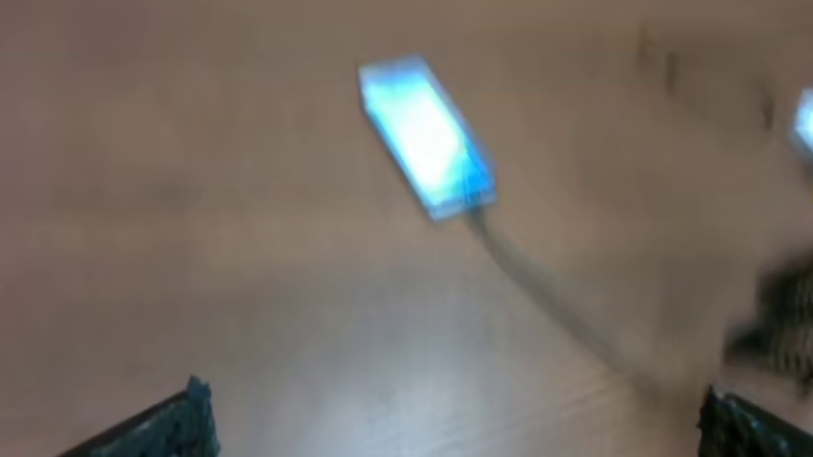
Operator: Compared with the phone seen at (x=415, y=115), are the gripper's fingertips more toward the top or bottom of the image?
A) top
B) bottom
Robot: B)
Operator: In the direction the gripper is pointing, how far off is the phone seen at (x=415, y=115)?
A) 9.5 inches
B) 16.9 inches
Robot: B)
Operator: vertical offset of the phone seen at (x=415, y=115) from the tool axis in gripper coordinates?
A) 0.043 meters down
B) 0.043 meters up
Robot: A)
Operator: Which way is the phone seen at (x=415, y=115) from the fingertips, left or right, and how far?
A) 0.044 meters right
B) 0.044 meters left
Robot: B)
